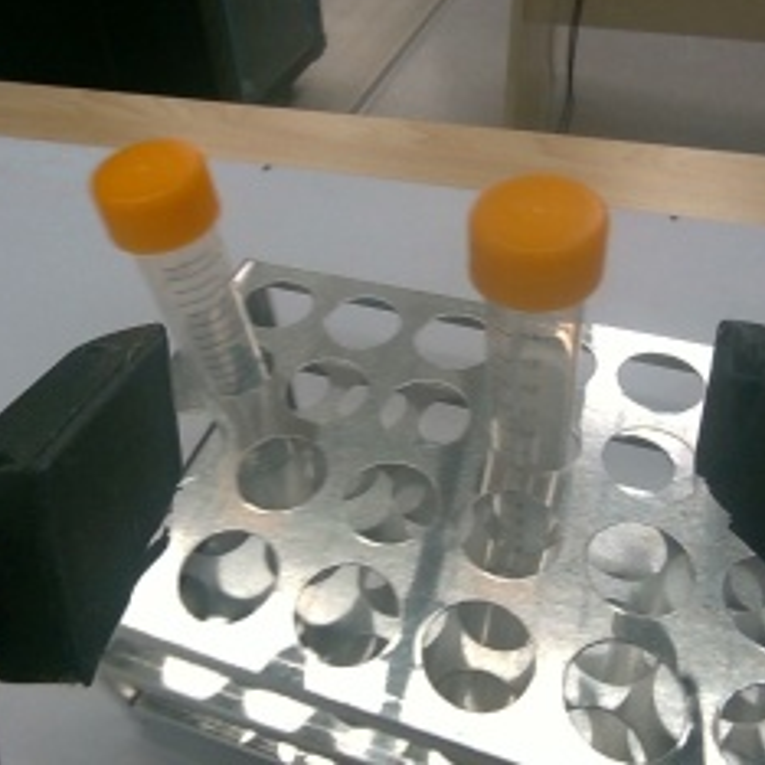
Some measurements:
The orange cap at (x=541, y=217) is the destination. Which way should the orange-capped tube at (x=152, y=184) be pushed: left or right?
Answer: right
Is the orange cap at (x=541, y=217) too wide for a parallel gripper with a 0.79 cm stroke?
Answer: yes
